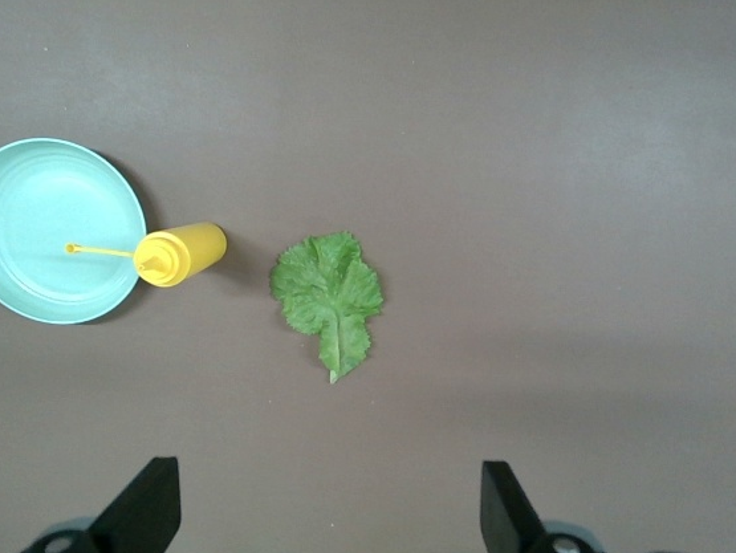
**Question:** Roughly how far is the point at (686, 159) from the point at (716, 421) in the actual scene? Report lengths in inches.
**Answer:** My estimate is 12.5 inches.

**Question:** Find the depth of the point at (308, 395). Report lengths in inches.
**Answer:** It's 23.9 inches away.

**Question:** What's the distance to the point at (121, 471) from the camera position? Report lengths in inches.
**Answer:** Close to 24.4 inches.

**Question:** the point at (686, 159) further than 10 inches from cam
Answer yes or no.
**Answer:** yes

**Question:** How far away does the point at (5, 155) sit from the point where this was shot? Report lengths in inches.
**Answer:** The point at (5, 155) sits about 21.1 inches away.

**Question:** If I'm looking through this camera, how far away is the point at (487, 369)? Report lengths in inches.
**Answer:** Estimated at 23.7 inches.

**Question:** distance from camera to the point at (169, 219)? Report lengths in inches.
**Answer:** I'd say 22.4 inches.

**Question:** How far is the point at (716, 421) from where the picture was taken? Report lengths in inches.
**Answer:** Depth: 24.3 inches.

